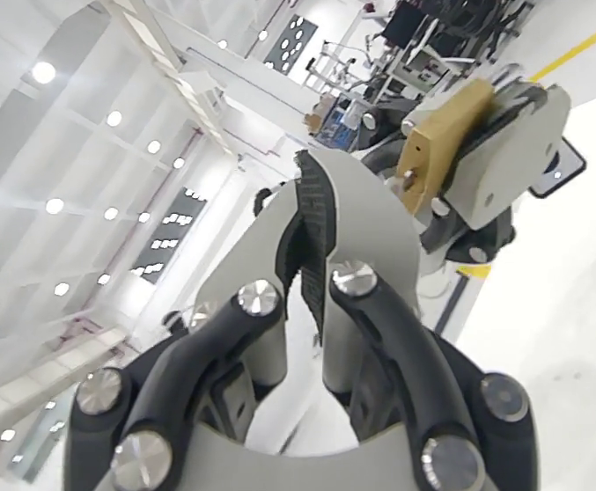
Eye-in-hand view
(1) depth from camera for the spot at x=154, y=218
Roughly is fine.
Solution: ~258 inches
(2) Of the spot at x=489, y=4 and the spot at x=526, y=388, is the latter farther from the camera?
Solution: no
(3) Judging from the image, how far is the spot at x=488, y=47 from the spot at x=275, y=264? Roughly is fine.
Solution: ~187 inches
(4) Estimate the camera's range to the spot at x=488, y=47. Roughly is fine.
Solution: ~155 inches
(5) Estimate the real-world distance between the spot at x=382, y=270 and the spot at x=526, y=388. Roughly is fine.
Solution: ~17 inches
